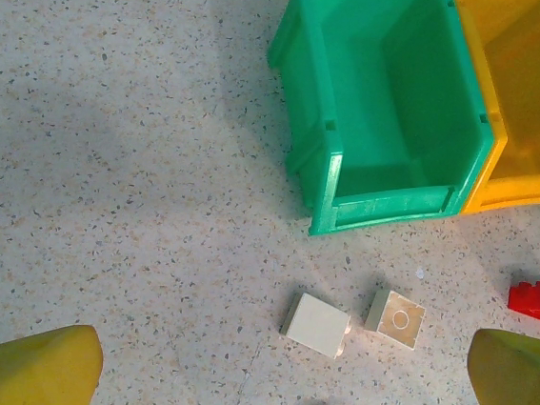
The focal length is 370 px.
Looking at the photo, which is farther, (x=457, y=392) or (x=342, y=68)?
(x=342, y=68)

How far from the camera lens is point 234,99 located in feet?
0.95

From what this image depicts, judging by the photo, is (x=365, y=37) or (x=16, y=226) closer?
(x=16, y=226)

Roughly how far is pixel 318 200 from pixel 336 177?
0.76 inches

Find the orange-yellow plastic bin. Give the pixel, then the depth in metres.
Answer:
[535, 79], 0.322 metres

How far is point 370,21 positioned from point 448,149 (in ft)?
0.41

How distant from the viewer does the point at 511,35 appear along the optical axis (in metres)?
0.34

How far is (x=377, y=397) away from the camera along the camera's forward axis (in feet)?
0.85

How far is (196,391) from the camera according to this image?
23.2 centimetres

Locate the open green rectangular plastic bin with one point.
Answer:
(382, 108)

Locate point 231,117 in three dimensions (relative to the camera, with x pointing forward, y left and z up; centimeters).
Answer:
(28.5, 2.9, 6.5)

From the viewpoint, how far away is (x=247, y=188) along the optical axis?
10.79 inches

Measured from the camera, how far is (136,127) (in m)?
0.27

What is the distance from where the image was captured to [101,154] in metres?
0.25

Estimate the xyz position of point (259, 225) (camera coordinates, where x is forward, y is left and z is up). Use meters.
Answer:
(0.270, 0.007, -0.017)

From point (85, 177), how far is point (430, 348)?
10.99 inches

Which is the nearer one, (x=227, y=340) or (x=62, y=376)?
(x=62, y=376)

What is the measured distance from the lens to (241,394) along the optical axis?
23.8cm

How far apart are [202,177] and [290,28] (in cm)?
11.9
